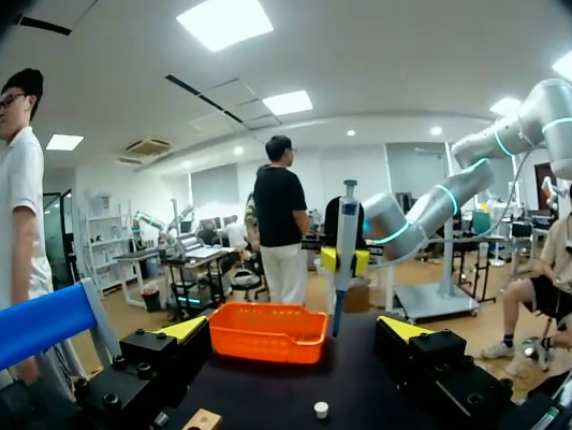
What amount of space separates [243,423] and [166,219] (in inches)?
233.98

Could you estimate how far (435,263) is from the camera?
333.9cm

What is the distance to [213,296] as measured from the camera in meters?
2.582

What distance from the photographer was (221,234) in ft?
17.134

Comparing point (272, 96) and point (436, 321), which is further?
point (272, 96)

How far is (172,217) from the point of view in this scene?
555.4 centimetres

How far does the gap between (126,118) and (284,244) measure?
108.97 inches

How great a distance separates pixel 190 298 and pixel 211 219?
3639 millimetres

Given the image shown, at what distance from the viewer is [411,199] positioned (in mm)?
4475

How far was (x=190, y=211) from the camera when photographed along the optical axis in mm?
3447

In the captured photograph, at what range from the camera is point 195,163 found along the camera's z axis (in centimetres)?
515.0

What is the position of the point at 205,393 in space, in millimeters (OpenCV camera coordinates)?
(-163, 347, 325)

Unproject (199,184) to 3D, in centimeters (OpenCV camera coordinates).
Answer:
(-243.6, -89.2, 606.2)

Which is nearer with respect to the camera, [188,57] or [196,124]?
[188,57]

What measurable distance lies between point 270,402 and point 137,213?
109.06 inches

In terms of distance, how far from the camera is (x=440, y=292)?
189.1cm

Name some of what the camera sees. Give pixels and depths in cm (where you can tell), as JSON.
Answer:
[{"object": "pipette", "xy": [345, 242], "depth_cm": 27.6}, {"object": "stopper", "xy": [321, 409], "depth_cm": 25.9}, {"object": "basket", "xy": [266, 332]}]

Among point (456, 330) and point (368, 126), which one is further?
point (368, 126)
